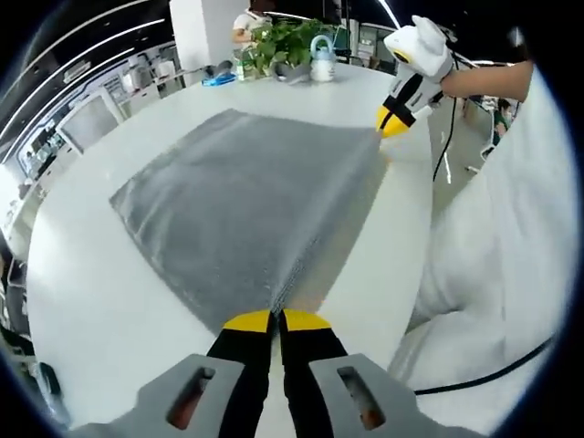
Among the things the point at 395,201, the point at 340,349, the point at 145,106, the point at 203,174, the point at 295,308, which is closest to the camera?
the point at 340,349

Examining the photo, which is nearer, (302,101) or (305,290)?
(305,290)

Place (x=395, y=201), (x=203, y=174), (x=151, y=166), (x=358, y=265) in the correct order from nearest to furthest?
(x=358, y=265), (x=395, y=201), (x=203, y=174), (x=151, y=166)

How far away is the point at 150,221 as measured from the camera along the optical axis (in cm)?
21.2

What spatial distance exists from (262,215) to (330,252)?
0.265 feet

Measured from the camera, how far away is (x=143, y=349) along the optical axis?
0.119m

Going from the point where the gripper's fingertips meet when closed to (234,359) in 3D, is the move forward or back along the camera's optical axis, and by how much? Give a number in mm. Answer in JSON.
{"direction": "back", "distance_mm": 64}

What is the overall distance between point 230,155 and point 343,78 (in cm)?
81.9

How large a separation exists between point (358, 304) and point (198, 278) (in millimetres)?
148

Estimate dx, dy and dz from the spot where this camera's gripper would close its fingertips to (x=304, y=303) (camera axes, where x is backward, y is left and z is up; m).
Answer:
(-0.029, -0.019, -0.019)

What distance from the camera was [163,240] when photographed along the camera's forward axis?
0.636 ft

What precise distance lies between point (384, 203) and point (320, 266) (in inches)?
4.74

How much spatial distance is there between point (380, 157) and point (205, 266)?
297mm

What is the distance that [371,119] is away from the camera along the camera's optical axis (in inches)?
14.75

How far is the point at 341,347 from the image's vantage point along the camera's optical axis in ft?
0.217

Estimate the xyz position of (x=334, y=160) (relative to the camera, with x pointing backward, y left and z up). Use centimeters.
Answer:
(-26.7, -7.3, 9.0)

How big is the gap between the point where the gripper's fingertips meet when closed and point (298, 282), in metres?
0.043

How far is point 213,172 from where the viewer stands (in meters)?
0.258

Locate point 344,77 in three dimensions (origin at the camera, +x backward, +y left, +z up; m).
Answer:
(-0.727, -0.297, 0.717)

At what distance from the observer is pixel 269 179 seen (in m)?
0.242

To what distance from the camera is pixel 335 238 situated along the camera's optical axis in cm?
19.1

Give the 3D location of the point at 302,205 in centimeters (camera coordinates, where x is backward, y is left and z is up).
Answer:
(-21.5, -2.0, 1.8)

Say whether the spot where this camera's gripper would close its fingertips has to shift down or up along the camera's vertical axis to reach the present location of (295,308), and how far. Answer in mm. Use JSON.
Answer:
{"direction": "down", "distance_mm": 22}

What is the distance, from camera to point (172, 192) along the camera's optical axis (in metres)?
0.240

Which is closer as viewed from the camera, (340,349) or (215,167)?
(340,349)

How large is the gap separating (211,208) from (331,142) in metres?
0.218
